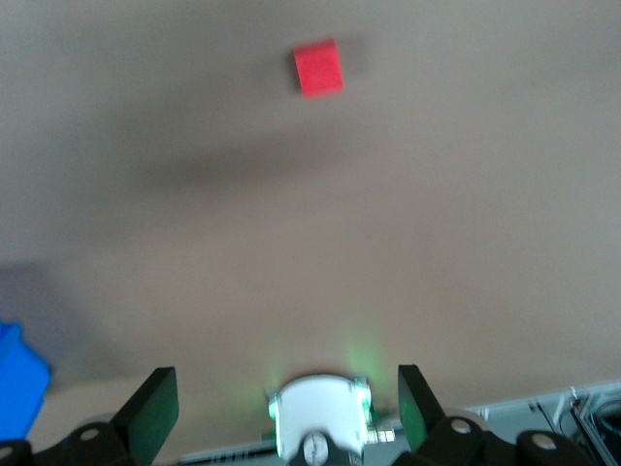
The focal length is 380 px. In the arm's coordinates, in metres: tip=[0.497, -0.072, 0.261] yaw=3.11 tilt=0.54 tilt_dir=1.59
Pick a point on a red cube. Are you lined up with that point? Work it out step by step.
Red cube: at (317, 60)
Spot straight below the gripper: (290, 131)
Gap right in the image ≈ 0.026 m
Gap up in the image ≈ 0.073 m
Image right, in the arm's axes = (cos(yaw), sin(yaw)) = (cos(3.11), sin(3.11)) = (-1.000, 0.032)
Image up, in the arm's axes = (-sin(yaw), cos(yaw)) = (-0.032, -1.000)
Move = gap right * image right + gap up * image up = 0.026 * (-1.000, 0.032) + 0.073 * (-0.032, -1.000) = (-0.028, -0.072) m
Goal = tip + move = (0.497, -0.072) + (-0.028, -0.072) = (0.469, -0.144) m
Distance to move = sqrt((-0.028)^2 + (-0.072)^2) = 0.077 m
Lined up (within 0.02 m)? 0.077 >= 0.02, so no
